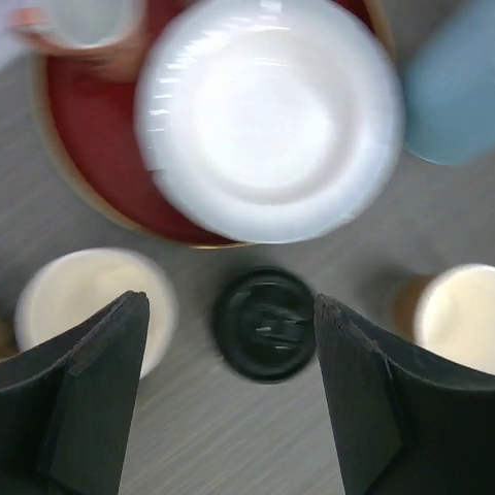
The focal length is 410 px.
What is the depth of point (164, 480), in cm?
36.3
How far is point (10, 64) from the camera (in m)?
0.36
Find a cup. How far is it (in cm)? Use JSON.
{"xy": [472, 315], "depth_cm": 33.7}
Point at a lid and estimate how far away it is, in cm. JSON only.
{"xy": [262, 324], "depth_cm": 29.8}
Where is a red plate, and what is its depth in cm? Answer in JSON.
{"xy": [86, 112], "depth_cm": 35.8}
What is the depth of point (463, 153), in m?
0.34
